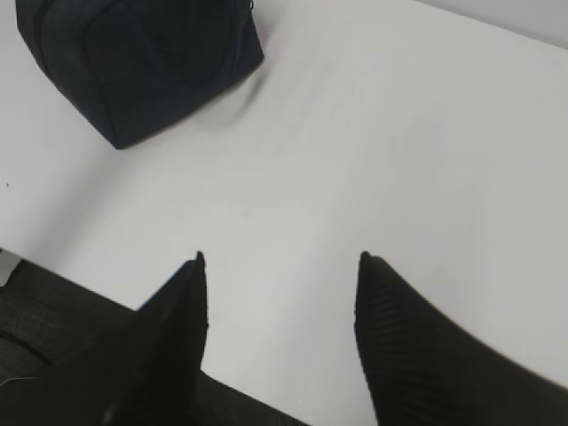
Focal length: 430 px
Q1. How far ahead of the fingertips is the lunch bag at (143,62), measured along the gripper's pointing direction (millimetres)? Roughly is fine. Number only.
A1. 345

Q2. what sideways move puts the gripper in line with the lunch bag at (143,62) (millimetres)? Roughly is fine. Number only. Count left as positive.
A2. 128

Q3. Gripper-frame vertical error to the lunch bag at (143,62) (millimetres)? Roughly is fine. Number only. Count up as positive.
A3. 16

